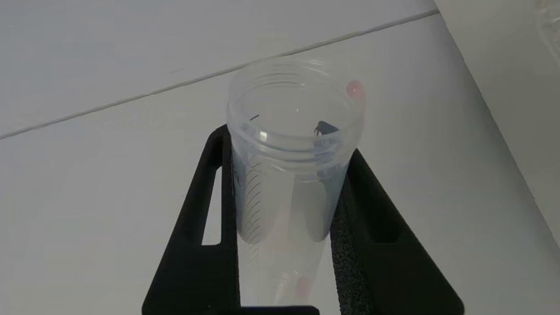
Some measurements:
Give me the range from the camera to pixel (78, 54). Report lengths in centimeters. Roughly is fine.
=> Around 45 centimeters.
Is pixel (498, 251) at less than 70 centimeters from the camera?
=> Yes.
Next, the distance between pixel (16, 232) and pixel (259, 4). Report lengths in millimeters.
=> Around 412 millimeters.
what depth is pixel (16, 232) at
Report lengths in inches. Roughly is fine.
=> Around 16 inches.
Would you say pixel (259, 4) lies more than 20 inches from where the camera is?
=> No.
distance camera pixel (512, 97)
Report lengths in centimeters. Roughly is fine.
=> Around 33 centimeters.
